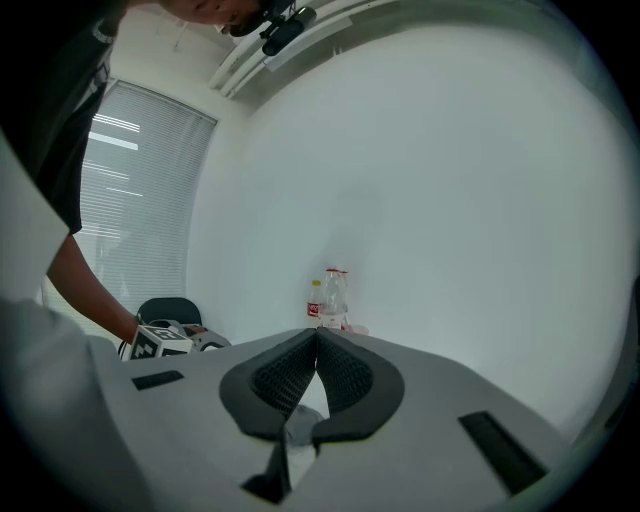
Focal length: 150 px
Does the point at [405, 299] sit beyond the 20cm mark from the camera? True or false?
true
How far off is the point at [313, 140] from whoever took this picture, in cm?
63.9
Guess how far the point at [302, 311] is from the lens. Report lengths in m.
0.589
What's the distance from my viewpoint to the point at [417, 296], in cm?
37.8
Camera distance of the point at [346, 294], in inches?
19.5
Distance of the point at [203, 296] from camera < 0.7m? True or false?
false
